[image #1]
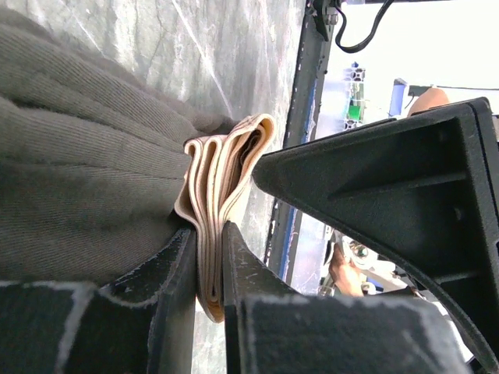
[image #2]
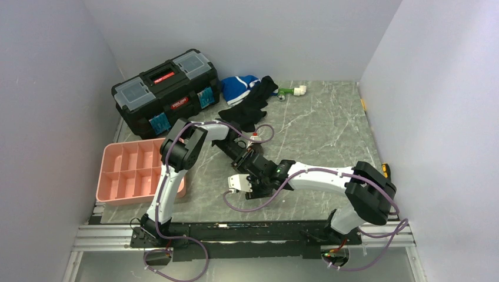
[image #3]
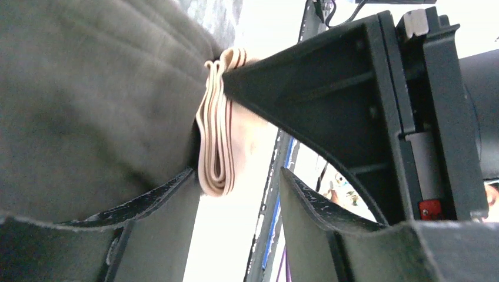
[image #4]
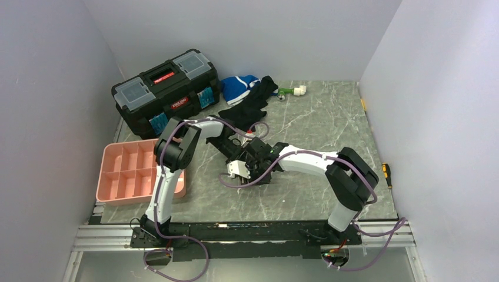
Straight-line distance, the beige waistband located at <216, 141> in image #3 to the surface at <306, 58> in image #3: 6.4 cm.
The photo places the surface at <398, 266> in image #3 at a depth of 3.7 cm.
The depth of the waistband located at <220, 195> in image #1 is 13.0 cm.
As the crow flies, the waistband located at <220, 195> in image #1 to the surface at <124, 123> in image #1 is 5.4 cm.
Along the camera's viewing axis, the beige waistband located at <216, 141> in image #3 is 14.3 cm out.
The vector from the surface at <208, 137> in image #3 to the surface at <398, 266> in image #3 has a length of 11.6 cm.
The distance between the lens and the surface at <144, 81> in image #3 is 10.6 cm.
